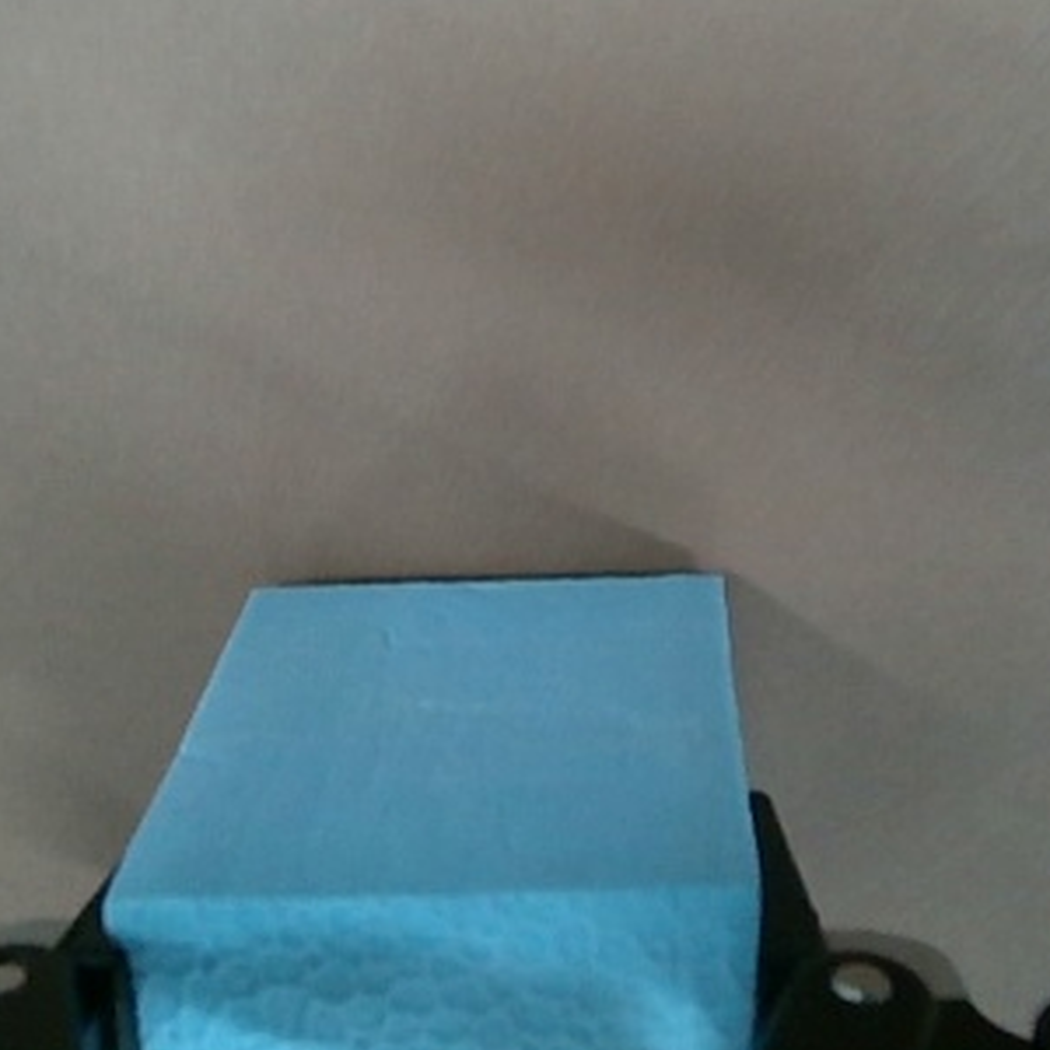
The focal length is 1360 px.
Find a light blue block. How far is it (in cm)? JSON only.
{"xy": [439, 890], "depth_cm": 12.2}
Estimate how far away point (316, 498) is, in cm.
17.4
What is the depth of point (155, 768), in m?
0.187
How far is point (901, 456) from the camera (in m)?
0.168
